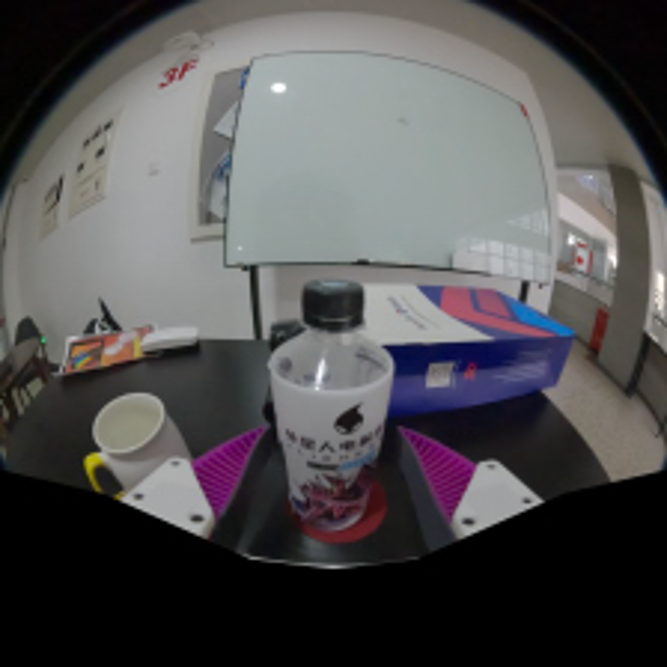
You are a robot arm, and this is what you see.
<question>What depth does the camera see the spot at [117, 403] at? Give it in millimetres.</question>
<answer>around 176 millimetres</answer>
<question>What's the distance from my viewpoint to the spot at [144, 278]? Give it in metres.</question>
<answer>around 1.139 metres</answer>
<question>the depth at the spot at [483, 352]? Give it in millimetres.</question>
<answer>around 308 millimetres</answer>
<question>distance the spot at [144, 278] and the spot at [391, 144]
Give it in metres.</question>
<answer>around 1.361 metres</answer>
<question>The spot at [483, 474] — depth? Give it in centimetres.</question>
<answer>around 8.3 centimetres</answer>
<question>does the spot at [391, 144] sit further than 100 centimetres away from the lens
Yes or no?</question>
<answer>no</answer>
